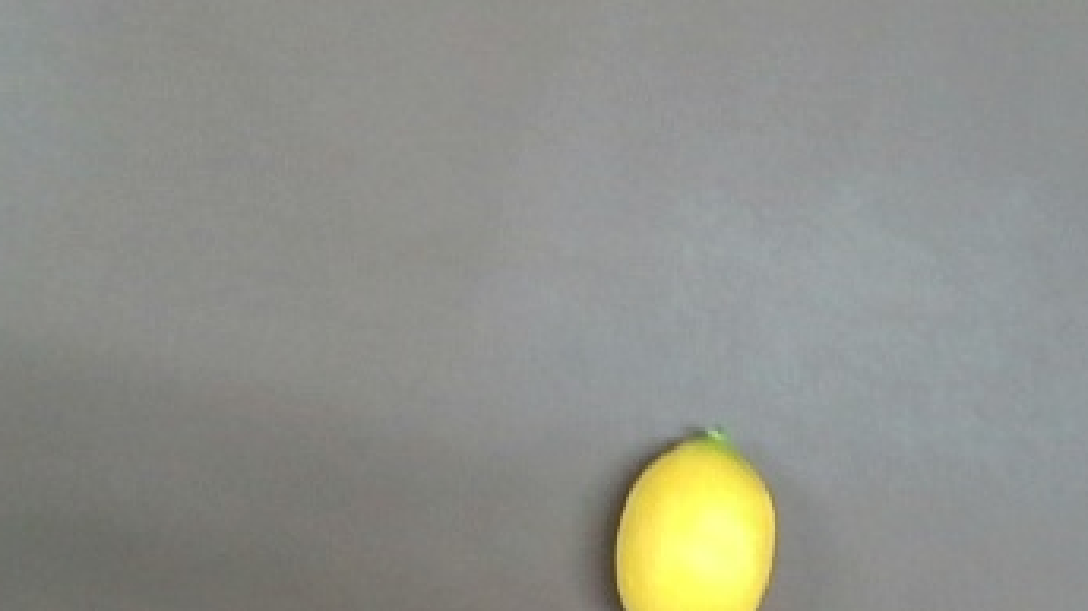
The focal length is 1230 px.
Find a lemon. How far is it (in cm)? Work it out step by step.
Pixel: (694, 542)
Edges: (618, 542), (773, 542)
Apparent size = 773 − 618 = 155 px
True size ≈ 6.0 cm
Depth = focal length × true size ÷ apparent size = 1230 × 6.0 ÷ 155 = 47.6 cm
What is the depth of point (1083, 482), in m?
0.516
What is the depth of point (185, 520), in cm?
52.2
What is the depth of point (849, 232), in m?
0.513
